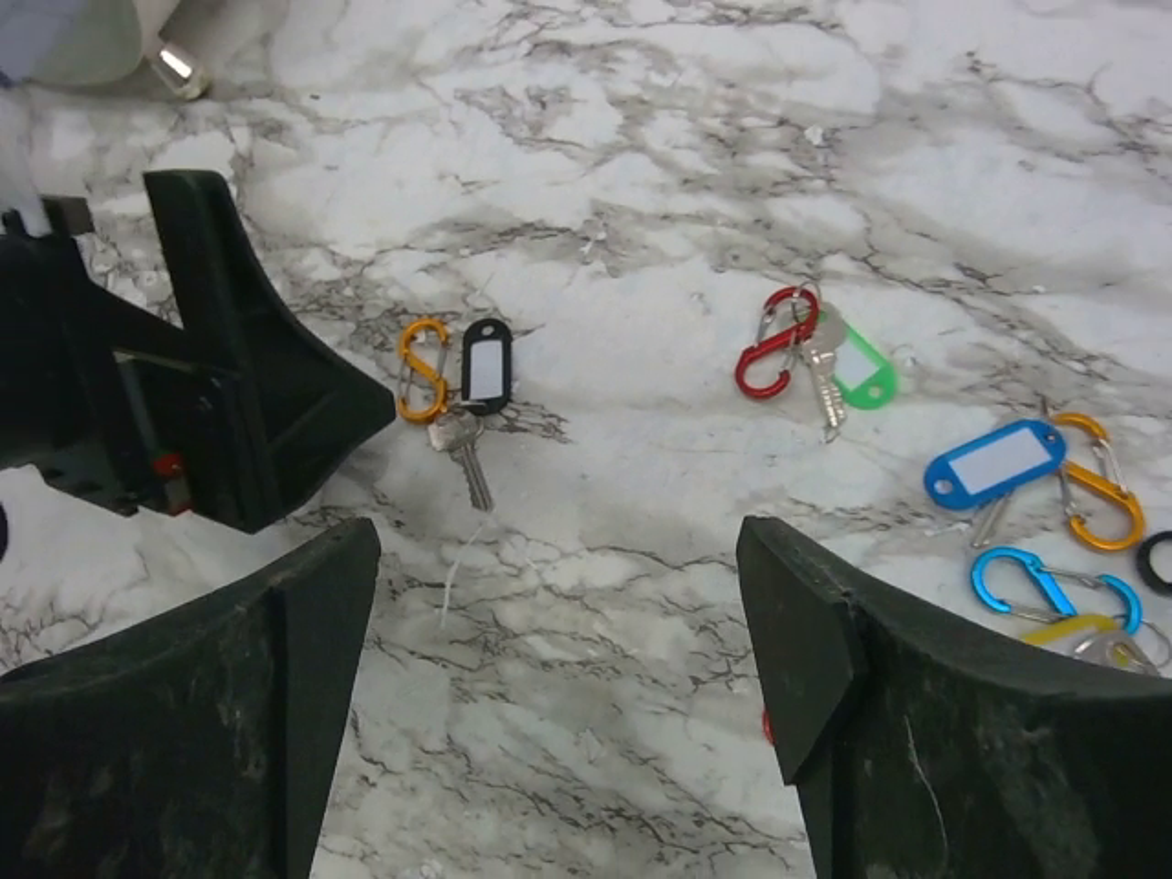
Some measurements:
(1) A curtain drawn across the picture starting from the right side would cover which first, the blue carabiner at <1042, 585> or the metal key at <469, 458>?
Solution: The blue carabiner
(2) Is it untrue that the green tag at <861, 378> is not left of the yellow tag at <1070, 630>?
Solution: Yes
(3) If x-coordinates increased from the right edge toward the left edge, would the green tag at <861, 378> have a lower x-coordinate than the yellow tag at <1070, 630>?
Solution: No
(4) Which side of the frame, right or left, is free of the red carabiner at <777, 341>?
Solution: Left
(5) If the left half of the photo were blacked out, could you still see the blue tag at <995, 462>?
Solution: Yes
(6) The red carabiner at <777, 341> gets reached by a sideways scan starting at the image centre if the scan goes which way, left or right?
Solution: Right
